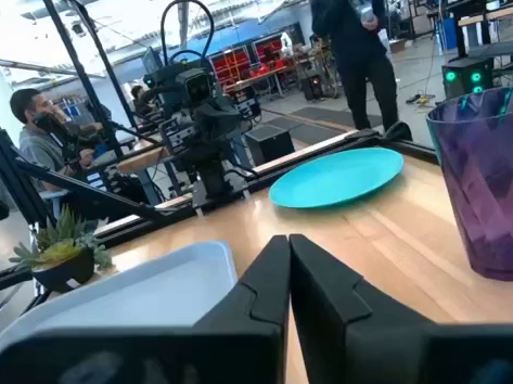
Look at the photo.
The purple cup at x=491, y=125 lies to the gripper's right.
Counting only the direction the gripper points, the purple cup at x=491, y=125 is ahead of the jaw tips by 16.1 cm.
